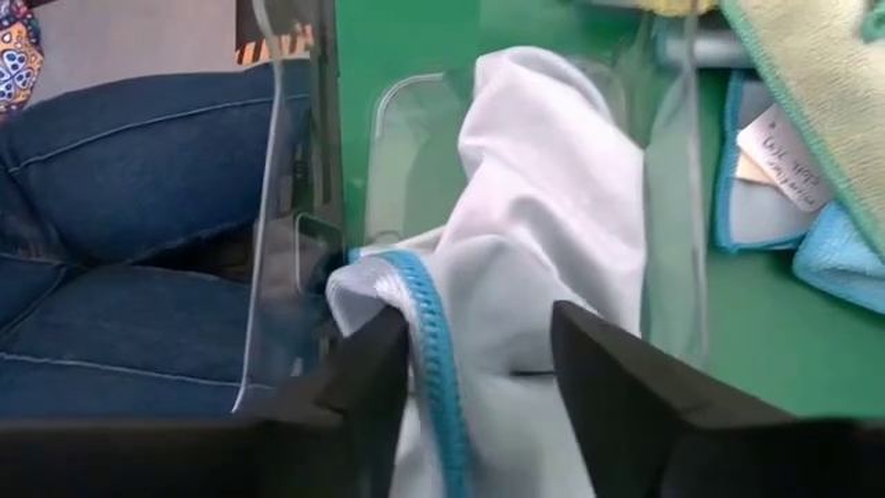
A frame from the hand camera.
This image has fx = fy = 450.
Check whether the blue towel at [837, 263] lies right of the TCP. Return a boolean. true
Check whether the white label at [769, 140] lies right of the TCP. Return a boolean. true
What's the vertical misalignment between the gripper heading and the white label at [769, 140], seen in the wrist cam, in inches? Leave out the unit. Positive means down. -1.2
What depth would a depth sensor at the camera report for the blue towel at [837, 263], in inches? Leave out the unit. 7.4
